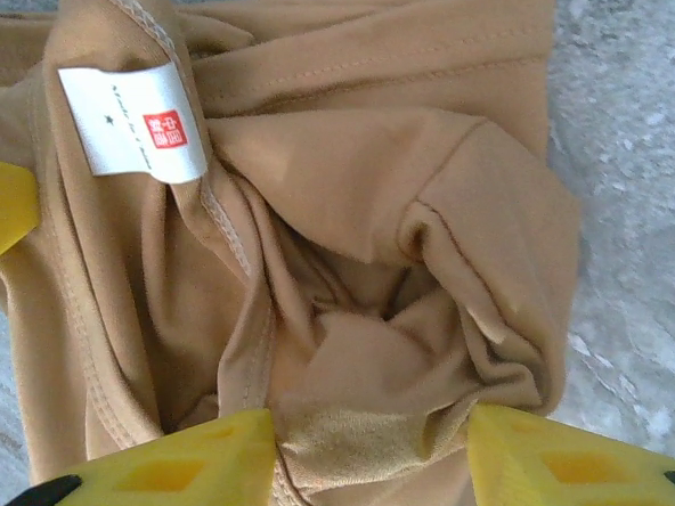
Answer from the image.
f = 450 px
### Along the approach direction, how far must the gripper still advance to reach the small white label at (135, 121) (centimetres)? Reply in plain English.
Measured along the approach axis, the fingertips are short of the small white label at (135, 121) by 3.4 centimetres.

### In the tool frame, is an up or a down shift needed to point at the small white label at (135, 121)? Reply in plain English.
In the end effector's frame, pointing straight at the small white label at (135, 121) requires the gripper to move up.

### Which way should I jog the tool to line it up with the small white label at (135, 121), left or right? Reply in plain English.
Relative to my fingers, the small white label at (135, 121) is on my left.

